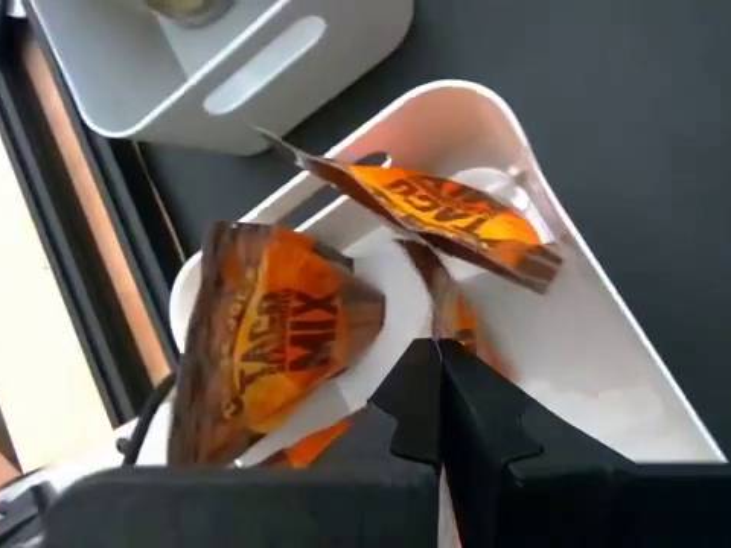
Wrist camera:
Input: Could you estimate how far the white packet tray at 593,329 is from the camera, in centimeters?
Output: 20.3 cm
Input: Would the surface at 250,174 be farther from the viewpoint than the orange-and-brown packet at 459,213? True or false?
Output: true
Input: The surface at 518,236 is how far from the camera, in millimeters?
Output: 156 mm
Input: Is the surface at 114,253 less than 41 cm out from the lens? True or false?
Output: true
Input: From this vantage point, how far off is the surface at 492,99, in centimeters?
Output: 14.7 cm
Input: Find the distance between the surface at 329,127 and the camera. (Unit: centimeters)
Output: 25.0 cm
